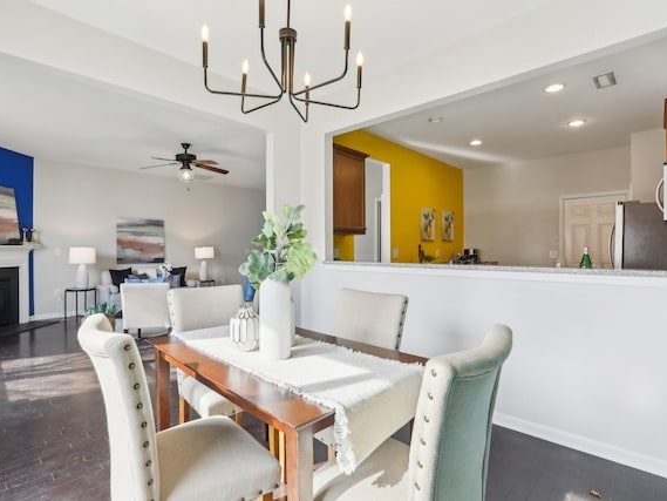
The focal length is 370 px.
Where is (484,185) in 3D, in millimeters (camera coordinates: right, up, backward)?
(2601, 1110, -6352)

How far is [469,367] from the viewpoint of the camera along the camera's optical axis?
83 cm

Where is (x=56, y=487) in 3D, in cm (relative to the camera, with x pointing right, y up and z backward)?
(-135, -115, -180)

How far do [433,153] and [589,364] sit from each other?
382cm

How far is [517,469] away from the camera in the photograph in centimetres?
194

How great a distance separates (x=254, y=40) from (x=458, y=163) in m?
4.29

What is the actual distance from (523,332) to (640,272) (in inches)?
27.4

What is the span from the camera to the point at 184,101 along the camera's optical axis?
9.23 feet

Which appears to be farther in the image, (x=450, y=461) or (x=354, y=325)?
(x=354, y=325)

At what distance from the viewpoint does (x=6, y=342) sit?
4.52 metres

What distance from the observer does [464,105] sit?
3.56m

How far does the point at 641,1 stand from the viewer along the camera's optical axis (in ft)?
6.22

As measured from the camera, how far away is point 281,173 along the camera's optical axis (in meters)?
3.47

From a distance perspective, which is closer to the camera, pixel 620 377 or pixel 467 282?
pixel 620 377

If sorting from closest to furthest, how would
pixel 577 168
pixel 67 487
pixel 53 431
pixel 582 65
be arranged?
pixel 67 487 < pixel 53 431 < pixel 582 65 < pixel 577 168

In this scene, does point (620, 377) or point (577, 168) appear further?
point (577, 168)

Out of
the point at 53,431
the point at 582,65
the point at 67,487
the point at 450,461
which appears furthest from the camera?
the point at 582,65

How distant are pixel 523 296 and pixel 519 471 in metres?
0.97

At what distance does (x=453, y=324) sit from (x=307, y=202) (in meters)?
1.75

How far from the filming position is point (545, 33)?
220 centimetres

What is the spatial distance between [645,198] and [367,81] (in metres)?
3.28

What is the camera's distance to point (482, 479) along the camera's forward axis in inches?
42.0

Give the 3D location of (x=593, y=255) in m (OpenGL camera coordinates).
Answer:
(3.74, -0.07, -5.30)
